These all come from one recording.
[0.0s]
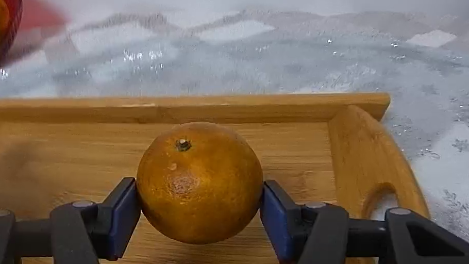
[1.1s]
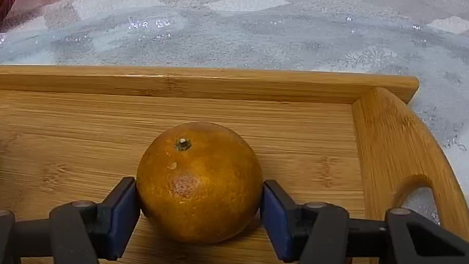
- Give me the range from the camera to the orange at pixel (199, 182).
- roughly 4.9 inches
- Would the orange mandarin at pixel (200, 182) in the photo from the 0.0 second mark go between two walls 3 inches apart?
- yes
